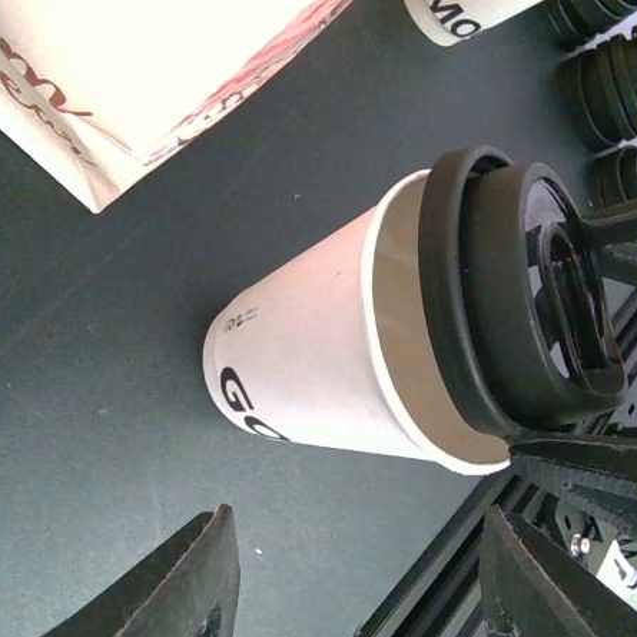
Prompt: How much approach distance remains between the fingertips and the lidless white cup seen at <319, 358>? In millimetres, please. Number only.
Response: 66

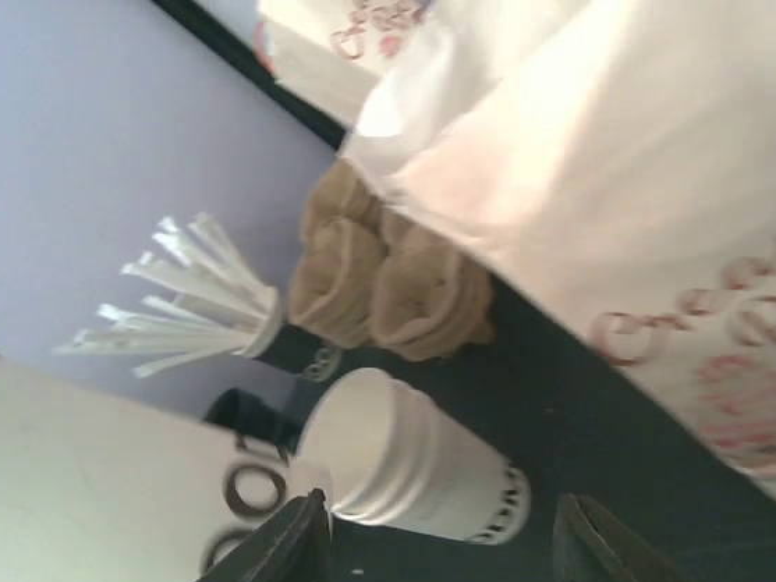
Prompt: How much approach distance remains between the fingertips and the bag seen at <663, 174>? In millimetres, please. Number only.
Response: 51

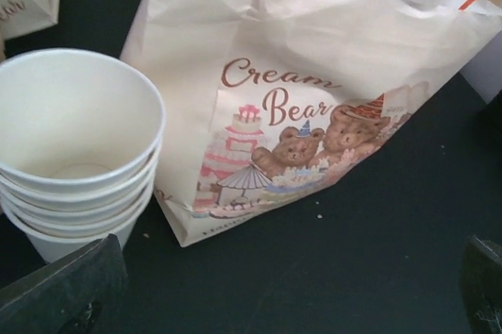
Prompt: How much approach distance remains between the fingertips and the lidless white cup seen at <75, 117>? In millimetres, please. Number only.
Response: 138

